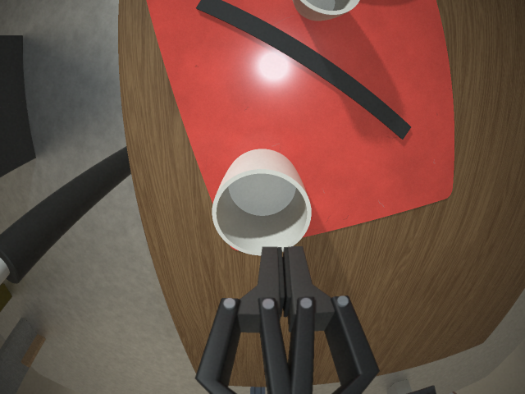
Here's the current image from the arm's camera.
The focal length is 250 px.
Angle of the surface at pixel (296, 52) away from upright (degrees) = 89
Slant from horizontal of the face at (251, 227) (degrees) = 88
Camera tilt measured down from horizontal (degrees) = 64
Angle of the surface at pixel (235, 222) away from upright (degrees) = 2
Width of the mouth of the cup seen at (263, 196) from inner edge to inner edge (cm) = 6
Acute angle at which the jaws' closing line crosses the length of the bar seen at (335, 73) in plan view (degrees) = 30
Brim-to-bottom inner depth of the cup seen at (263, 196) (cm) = 5
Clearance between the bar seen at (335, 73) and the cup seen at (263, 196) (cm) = 7
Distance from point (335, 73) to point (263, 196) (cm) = 12
